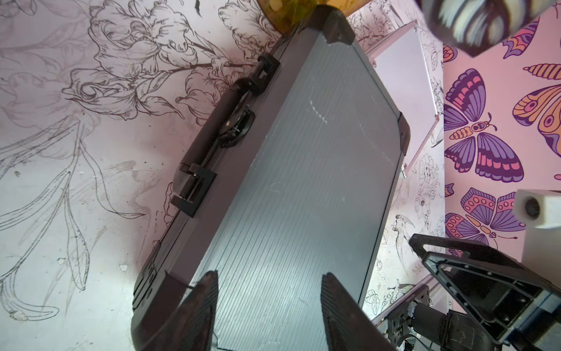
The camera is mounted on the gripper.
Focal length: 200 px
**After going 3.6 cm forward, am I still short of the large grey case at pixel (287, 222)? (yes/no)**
Yes.

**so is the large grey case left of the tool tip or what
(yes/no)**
No.

